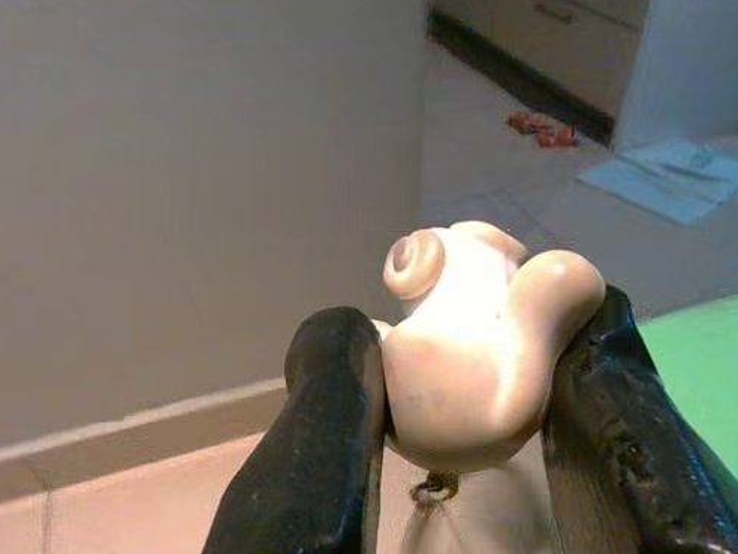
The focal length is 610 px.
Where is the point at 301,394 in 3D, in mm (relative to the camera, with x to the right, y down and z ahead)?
(-8, 14, 73)

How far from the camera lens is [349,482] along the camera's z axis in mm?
61

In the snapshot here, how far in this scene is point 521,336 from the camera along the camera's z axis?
0.272 feet

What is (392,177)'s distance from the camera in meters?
0.83

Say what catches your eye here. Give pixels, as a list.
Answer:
- small metal ring [430,491]

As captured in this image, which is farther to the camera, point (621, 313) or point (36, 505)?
point (36, 505)

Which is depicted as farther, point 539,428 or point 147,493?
point 147,493

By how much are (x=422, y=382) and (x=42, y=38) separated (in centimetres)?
64.3

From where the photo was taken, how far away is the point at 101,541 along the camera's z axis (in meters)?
0.86

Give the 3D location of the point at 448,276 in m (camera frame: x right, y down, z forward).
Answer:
(0.013, 0.000, 0.098)

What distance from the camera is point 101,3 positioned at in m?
0.59

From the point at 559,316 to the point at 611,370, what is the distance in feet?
0.04

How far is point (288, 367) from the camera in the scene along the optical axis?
0.281 ft

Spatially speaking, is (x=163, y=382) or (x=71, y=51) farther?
(x=163, y=382)

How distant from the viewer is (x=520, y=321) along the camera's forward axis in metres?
0.08

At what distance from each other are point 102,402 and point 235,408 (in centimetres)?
18.6

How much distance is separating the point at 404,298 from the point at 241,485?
0.05m

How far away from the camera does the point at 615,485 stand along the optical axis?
0.06 m
